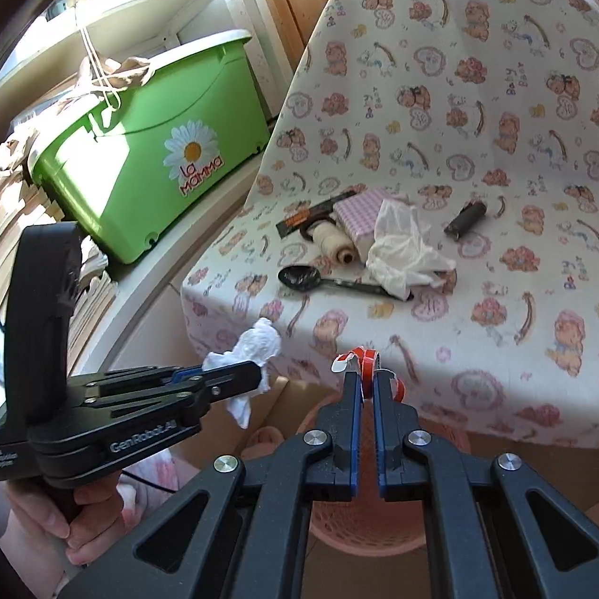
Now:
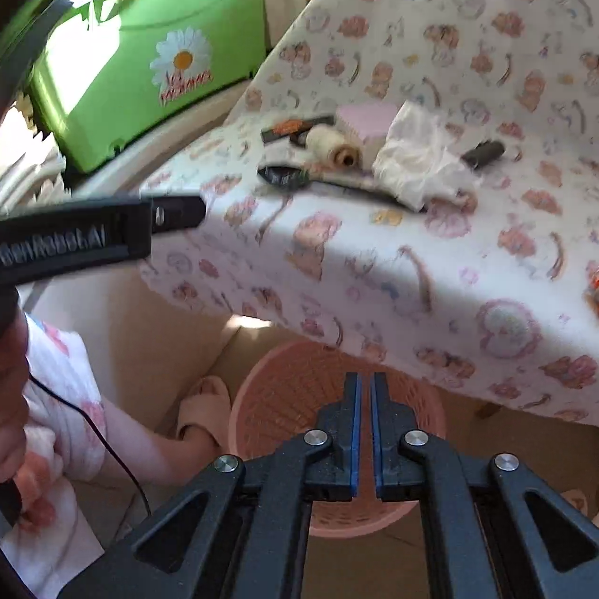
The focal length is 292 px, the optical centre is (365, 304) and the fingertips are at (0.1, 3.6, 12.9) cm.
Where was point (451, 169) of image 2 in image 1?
[427, 258]
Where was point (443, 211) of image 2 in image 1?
[426, 295]
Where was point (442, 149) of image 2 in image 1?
[419, 239]
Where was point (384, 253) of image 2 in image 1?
[379, 343]
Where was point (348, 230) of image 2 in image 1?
[353, 325]
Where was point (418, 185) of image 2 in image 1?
[401, 281]
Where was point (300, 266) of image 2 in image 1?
[322, 353]
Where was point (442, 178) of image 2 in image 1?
[421, 268]
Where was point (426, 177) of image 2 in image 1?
[407, 271]
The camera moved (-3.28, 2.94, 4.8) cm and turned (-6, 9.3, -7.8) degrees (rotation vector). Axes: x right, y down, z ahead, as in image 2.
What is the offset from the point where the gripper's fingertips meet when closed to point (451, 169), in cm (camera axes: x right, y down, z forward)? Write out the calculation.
In image 1: (427, 258)
Lens distortion: too large to triangulate
Estimated depth ≈ 14.9 cm
Right of the camera ≈ 4.9 cm
Down from the camera ≈ -7.8 cm
Offset = (right, down, depth) - fingertips = (4.9, -7.8, 14.9) - (0.1, 3.6, 12.9) = (4.8, -11.4, 2.0) cm
Between the fingers? no
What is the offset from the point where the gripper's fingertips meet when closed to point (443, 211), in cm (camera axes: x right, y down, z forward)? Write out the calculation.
In image 1: (426, 295)
Lens distortion: small
Without the rotation = (426, 295) rotated by (6, -9.3, 7.8) degrees = (381, 270)
Shift in x = 381 - 443 = -62 px
Pixels from centre = 381 - 365 = 16 px
Depth = (focal length × move right - pixels from centre × move ahead) / shift = (292 × (-3.28) - 16 × 4.8) / (-62) = (-957.76 - 76.8) / (-62) = -1034.56 / (-62) = 16.7 cm
Right of the camera ≈ 4.7 cm
Down from the camera ≈ -5.7 cm
Offset = (right, down, depth) - fingertips = (4.7, -5.7, 16.7) - (0.1, 3.6, 12.9) = (4.6, -9.3, 3.8) cm
Between the fingers? no
